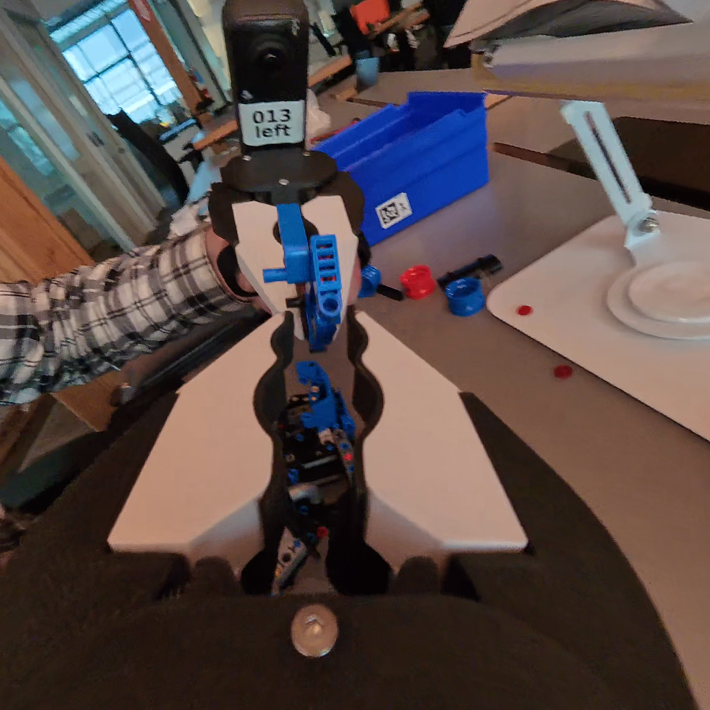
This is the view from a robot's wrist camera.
Query: Which is closer to the camera if you compare the slotted white bracket at x=607, y=169 and the blue bin at x=415, y=154?
Result: the slotted white bracket
Query: What depth would a depth sensor at the camera report for the spot at pixel x=576, y=217?
Result: 41.0 centimeters
Query: What's the depth to the spot at pixel x=102, y=163?
Result: 430.9 centimeters
Query: Would you say the spot at pixel x=262, y=348 sits under 20 centimeters away from the camera? Reply YES or NO.
Result: YES
Query: Where along the depth axis is the spot at pixel x=173, y=332, counting from the camera?
Result: 39.7 centimeters
Query: The spot at pixel x=350, y=699 vs the spot at pixel x=365, y=488, which is nearer the lens?
Result: the spot at pixel x=350, y=699
